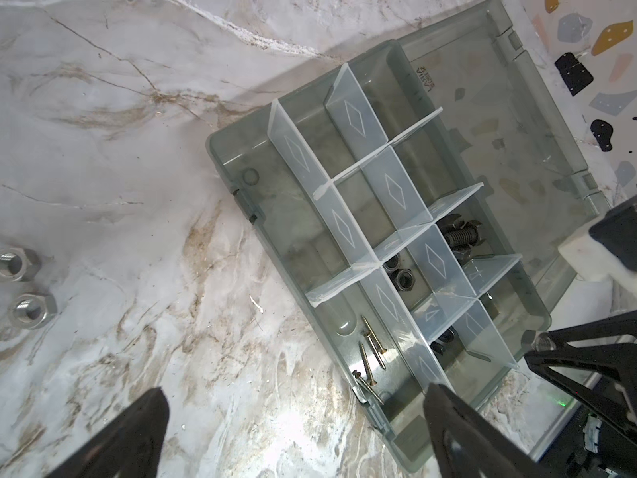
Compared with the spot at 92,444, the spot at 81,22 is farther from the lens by 0.162m.
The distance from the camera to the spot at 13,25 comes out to 0.209m.
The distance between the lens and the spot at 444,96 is 0.329m.
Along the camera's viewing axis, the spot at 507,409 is 0.308m out.
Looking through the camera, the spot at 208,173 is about 0.241m away.
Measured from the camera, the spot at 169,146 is 0.234m away.
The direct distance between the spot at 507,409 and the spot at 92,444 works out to 0.385m.
